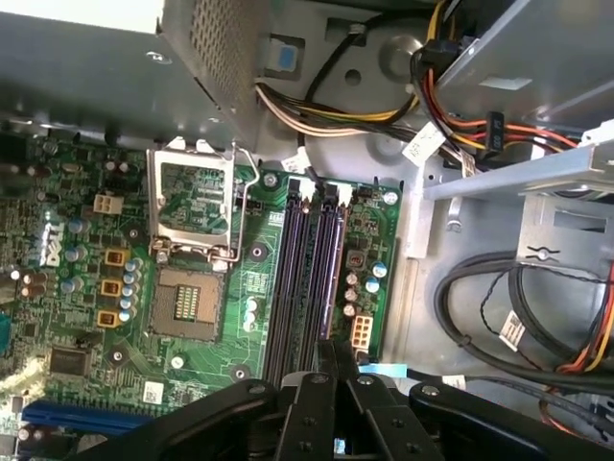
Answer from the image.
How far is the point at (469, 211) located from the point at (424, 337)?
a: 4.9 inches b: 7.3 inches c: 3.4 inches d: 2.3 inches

c

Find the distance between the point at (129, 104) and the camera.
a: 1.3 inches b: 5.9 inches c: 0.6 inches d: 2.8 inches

b

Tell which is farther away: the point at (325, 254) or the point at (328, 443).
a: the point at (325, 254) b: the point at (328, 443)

a

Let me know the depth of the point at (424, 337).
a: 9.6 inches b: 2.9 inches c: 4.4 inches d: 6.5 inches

a

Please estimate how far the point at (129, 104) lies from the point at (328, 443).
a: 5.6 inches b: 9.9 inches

a

